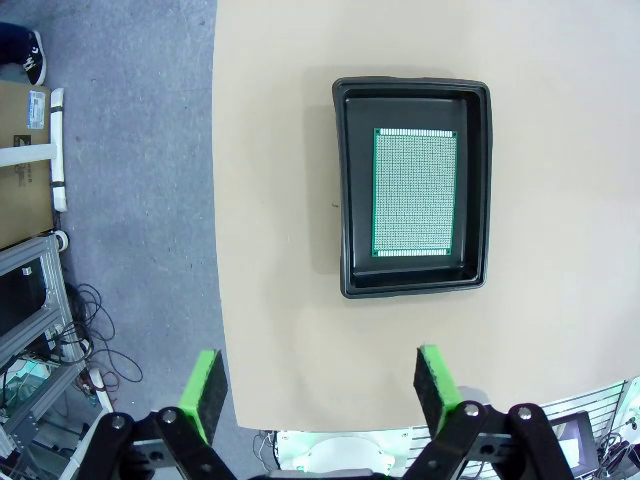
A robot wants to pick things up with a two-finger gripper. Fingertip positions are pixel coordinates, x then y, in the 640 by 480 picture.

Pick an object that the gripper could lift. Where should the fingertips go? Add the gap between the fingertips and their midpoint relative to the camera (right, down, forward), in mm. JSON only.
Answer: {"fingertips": [[453, 175], [493, 185]], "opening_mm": 44, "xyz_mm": [145, -61, 316]}

